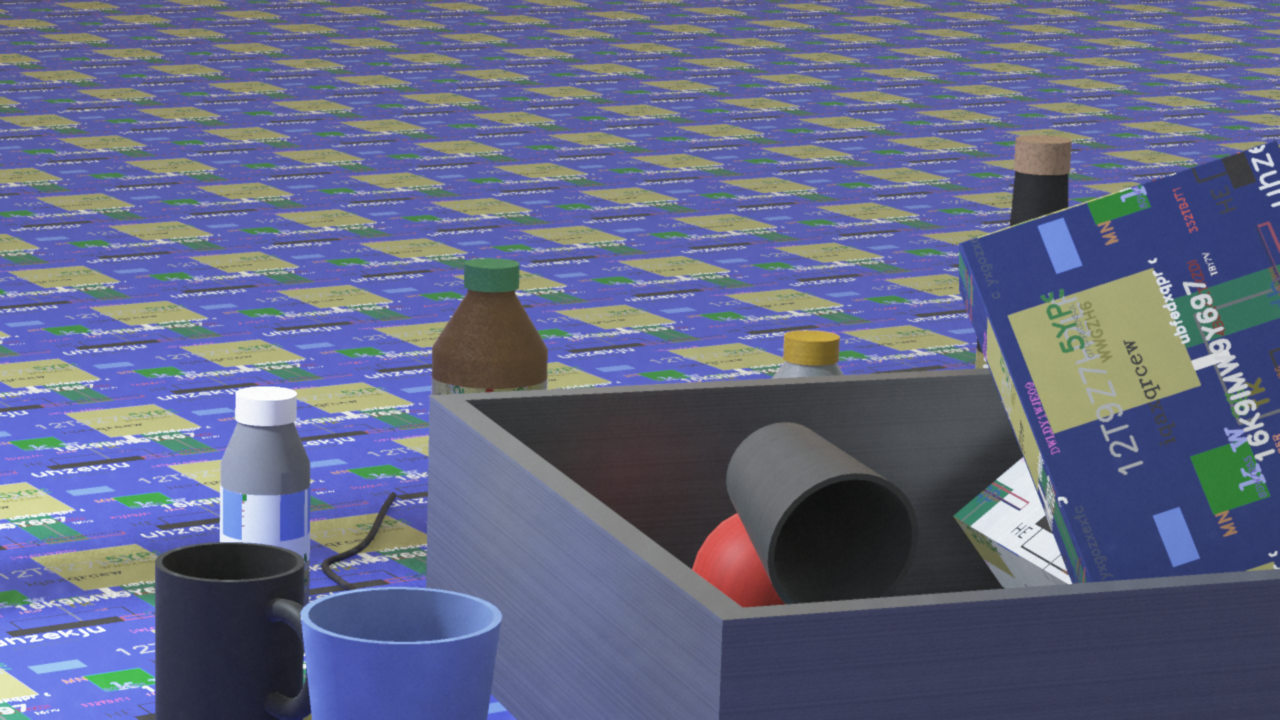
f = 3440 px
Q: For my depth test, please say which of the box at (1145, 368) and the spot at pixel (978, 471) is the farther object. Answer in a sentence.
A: The spot at pixel (978, 471) is farther.
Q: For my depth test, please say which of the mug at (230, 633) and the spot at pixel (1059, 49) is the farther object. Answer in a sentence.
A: The spot at pixel (1059, 49) is farther.
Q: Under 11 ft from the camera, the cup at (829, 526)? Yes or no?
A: yes
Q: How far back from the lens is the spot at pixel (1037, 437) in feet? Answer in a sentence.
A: The depth is 5 ft.
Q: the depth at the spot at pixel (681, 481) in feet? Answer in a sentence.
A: It's 6 ft away.
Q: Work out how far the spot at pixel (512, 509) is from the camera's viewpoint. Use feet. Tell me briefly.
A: About 5 ft from the camera.
